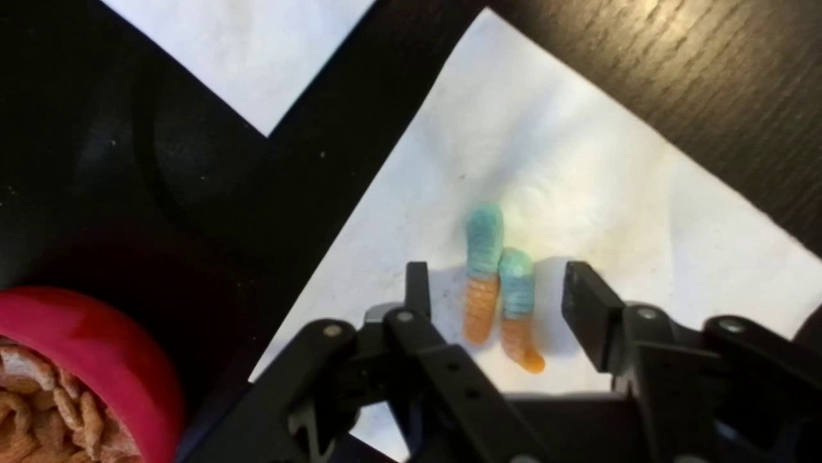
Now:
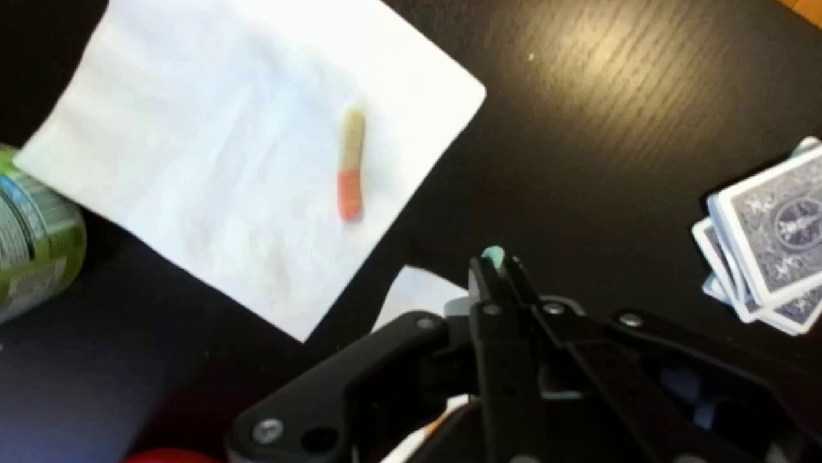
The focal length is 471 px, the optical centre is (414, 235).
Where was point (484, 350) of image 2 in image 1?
on the gripper
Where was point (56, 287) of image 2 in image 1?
out of view
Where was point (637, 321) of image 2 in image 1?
on the gripper
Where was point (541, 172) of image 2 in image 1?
out of view
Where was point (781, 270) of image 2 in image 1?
out of view
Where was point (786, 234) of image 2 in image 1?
out of view
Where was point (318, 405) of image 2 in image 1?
on the gripper
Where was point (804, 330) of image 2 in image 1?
out of view
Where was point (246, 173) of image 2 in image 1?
out of view
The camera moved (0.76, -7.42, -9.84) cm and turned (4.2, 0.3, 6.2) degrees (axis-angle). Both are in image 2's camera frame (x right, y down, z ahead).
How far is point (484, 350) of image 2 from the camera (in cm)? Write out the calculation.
Same point in image 1: it moves with the camera, so can't triangulate
Estimated depth ≈ 10.1 cm
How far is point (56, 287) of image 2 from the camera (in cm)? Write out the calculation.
Same point in image 1: out of view, so can't triangulate
Estimated depth ≈ 23.9 cm
